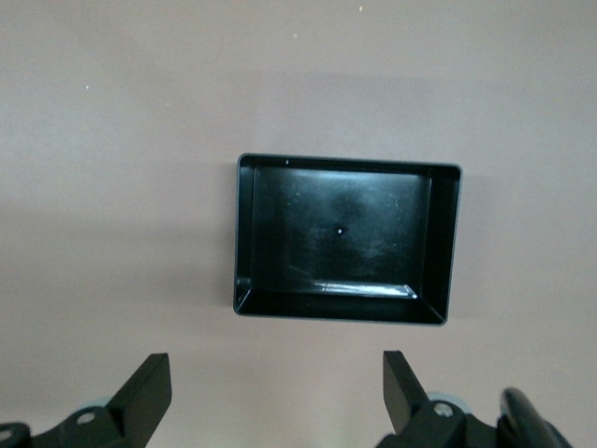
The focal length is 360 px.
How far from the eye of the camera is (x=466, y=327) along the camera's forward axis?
0.639m

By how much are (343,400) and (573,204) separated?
52.8 centimetres

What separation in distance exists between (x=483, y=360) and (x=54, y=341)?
789 millimetres

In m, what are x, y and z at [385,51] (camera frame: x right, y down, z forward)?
(0.143, -0.281, 0.587)

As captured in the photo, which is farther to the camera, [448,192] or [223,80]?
[223,80]

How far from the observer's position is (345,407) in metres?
0.665

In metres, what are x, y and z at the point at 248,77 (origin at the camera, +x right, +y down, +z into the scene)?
(-0.083, -0.244, 0.601)

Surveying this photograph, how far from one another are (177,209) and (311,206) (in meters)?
0.233

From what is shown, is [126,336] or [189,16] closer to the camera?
[189,16]

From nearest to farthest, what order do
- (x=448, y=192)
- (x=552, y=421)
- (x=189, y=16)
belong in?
(x=448, y=192)
(x=189, y=16)
(x=552, y=421)

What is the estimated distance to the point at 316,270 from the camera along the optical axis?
637 millimetres

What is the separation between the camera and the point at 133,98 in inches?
24.09

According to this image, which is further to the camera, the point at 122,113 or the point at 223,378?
the point at 223,378

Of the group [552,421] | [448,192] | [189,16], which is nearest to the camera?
[448,192]

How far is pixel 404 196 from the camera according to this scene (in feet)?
2.022

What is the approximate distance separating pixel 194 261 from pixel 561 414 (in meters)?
0.722

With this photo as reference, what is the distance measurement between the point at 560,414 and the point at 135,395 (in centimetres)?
80.7

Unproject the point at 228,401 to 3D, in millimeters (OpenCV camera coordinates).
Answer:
(-130, 333, 672)

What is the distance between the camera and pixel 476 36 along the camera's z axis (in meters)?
0.579

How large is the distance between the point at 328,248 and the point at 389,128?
0.743ft

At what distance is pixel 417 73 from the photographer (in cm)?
58.9

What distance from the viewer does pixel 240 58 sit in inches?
23.52

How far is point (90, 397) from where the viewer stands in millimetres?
682
